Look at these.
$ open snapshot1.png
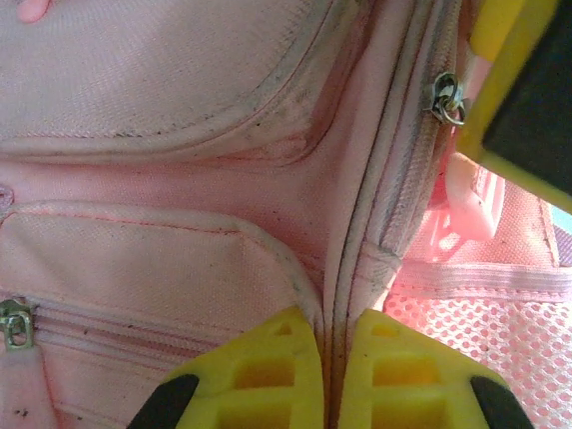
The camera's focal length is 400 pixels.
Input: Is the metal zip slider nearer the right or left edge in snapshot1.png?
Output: left
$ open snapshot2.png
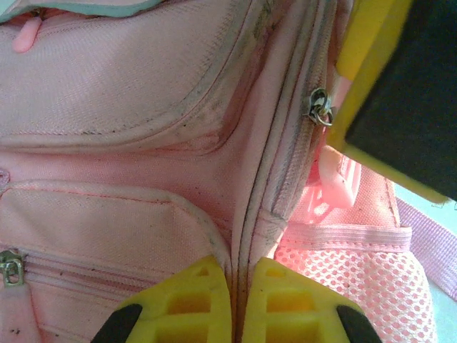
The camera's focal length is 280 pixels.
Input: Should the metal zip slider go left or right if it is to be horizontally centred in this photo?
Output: right
